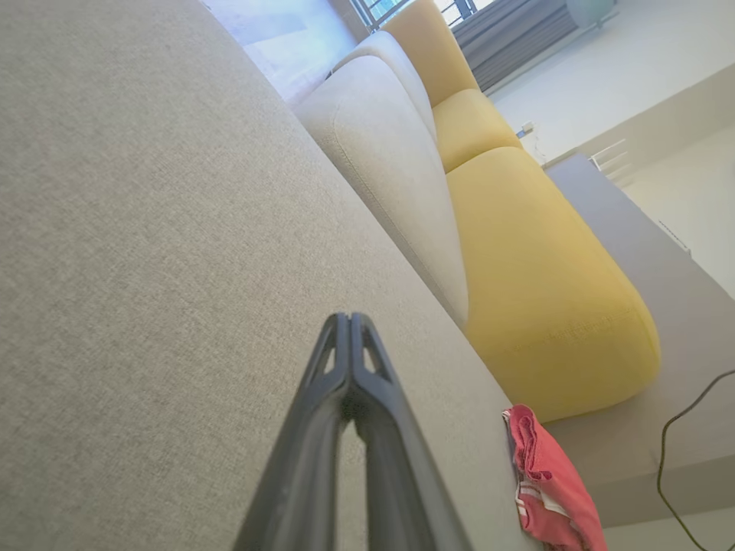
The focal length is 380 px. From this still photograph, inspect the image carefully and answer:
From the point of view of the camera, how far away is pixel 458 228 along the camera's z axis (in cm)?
129.1

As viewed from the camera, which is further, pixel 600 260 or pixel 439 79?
pixel 439 79

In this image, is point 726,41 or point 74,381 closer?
point 74,381

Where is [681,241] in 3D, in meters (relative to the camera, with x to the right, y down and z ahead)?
(1.156, -0.126, 1.405)

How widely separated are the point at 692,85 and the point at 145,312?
2.280 metres

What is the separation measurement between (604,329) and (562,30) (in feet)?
11.192

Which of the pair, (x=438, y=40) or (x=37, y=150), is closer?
(x=37, y=150)

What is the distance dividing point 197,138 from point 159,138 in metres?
0.032

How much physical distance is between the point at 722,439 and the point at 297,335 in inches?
36.94

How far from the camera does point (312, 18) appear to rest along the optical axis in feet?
7.652

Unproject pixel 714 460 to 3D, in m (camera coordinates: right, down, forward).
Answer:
(0.684, 0.363, 0.718)

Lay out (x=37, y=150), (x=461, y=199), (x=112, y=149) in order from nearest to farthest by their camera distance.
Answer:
1. (x=37, y=150)
2. (x=112, y=149)
3. (x=461, y=199)

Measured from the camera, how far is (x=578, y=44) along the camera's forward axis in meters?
2.923

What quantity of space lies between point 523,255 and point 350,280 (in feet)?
2.643

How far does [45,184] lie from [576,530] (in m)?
0.597

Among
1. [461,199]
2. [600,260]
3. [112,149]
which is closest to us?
[112,149]

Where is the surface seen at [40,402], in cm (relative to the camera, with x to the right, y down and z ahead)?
(-11.6, 4.5, 12.1)

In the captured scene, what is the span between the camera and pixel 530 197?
121.4 centimetres

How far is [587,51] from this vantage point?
2.690 m

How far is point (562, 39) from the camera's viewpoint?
321.0 cm

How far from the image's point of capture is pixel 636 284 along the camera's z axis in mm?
1110

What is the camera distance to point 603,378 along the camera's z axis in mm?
832

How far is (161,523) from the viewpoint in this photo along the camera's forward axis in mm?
140
